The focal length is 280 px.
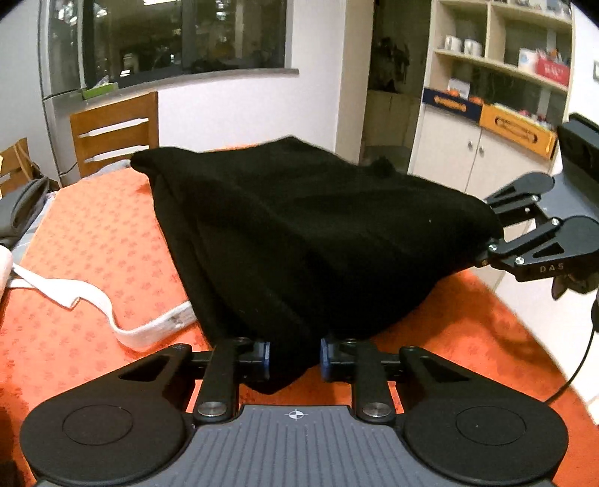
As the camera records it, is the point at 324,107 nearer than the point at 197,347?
No

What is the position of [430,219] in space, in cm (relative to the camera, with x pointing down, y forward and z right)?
(-2.8, 18.4, 9.6)

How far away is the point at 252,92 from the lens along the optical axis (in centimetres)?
159.0

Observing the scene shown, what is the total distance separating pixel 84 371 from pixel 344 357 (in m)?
0.192

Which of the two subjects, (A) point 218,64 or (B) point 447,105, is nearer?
(B) point 447,105

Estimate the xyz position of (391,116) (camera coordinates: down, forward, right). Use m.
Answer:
(-1.514, 2.614, 1.016)

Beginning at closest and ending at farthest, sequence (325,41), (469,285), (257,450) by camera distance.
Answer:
1. (257,450)
2. (469,285)
3. (325,41)

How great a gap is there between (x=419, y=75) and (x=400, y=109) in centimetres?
50.6

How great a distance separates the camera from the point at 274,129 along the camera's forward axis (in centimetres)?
181.4

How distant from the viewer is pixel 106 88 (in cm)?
114.0

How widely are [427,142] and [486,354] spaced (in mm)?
1437

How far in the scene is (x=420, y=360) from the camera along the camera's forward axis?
0.086m

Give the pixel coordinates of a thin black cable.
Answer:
(583, 360)

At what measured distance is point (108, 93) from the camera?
1165mm

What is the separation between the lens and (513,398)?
4.8cm

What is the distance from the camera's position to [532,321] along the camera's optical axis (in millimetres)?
929

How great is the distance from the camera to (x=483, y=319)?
208mm

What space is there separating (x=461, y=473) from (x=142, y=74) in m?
1.948
